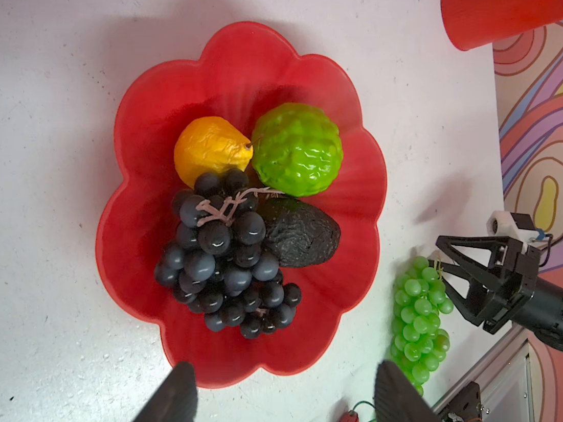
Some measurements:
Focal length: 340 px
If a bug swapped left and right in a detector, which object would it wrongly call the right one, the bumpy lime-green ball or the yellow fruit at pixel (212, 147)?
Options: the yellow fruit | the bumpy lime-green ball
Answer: the yellow fruit
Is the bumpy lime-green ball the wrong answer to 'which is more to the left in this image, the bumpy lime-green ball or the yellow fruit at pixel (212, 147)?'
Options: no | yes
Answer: yes
